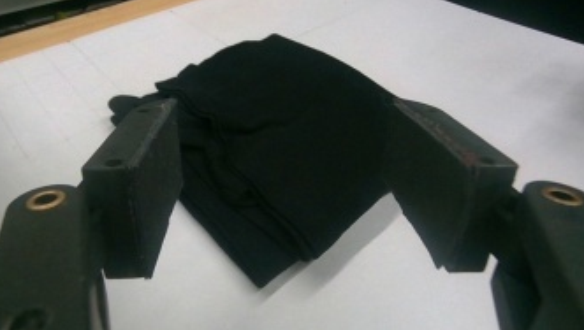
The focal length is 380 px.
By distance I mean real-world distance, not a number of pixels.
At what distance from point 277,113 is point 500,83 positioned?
0.738 feet

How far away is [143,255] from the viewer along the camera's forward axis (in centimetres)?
7.7

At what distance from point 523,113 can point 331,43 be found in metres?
0.19

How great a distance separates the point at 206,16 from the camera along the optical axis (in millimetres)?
430

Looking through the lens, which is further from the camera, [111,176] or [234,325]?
[234,325]

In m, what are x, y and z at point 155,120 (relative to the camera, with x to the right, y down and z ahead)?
(-0.033, -0.011, 0.089)

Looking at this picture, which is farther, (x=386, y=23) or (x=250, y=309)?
(x=386, y=23)

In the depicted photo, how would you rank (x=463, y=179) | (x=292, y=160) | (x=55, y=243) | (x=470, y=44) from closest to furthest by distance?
(x=55, y=243) → (x=463, y=179) → (x=292, y=160) → (x=470, y=44)

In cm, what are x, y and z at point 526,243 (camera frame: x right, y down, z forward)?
(4.1, 1.4, 7.0)

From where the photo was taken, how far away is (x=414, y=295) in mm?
212

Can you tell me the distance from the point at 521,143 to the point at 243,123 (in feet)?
0.71

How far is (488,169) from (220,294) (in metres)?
0.16

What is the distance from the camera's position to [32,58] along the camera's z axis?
35.2 centimetres

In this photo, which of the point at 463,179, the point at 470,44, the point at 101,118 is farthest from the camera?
the point at 470,44

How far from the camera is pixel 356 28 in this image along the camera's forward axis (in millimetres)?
427

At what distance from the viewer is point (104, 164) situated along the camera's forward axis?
0.07 m

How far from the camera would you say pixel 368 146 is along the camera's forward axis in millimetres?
263

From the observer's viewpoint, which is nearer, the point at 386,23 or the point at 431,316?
the point at 431,316

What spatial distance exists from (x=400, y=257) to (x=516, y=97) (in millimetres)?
216

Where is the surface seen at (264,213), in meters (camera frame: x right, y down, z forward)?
(-0.016, 0.028, 0.222)

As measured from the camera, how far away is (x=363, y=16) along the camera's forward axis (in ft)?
1.47

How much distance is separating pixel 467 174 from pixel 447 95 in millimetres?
294

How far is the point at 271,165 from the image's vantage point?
24.2cm
